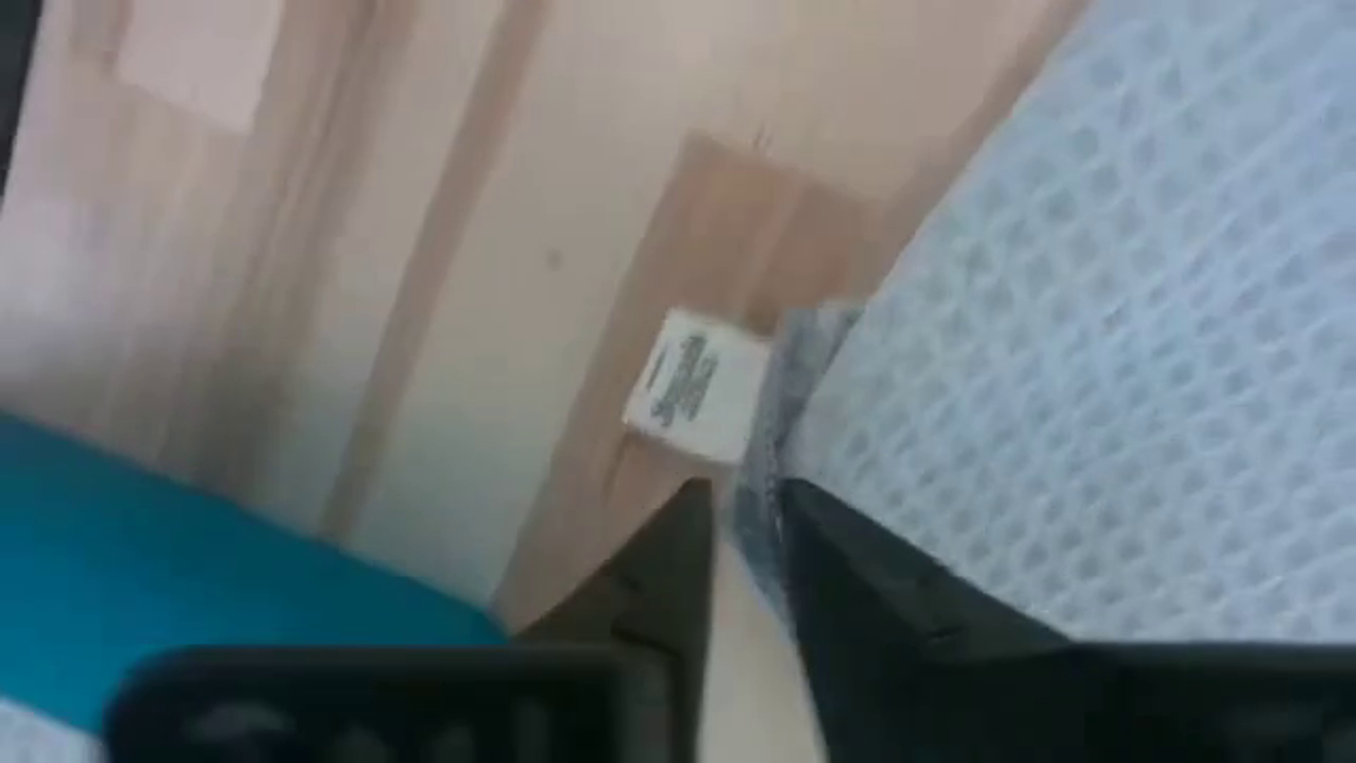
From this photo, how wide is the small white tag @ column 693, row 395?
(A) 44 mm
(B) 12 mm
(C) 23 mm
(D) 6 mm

(C) 23 mm

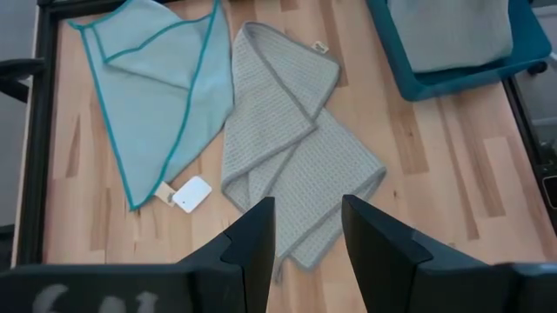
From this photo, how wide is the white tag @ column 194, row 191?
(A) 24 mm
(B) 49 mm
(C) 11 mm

(B) 49 mm

